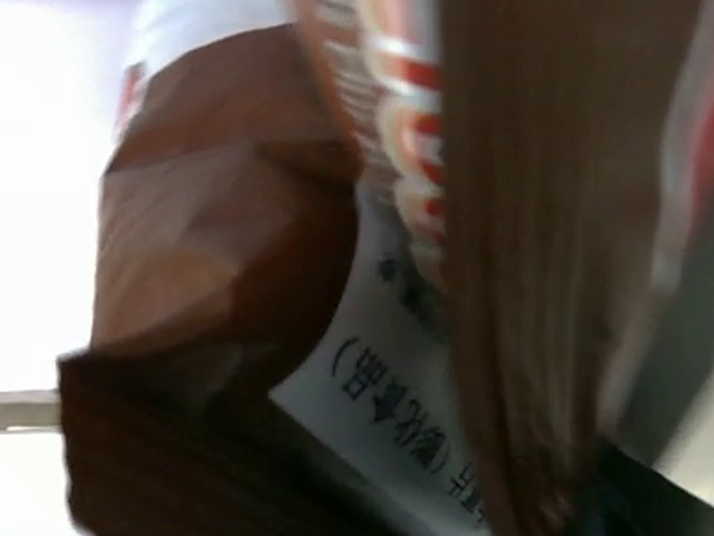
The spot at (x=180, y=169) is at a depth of nine centimetres.
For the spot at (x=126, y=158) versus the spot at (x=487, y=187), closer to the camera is the spot at (x=487, y=187).
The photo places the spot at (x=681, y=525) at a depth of eight centimetres.
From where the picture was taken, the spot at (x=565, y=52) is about seven centimetres away.
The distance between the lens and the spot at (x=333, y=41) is eight centimetres.
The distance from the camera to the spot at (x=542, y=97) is seven centimetres.
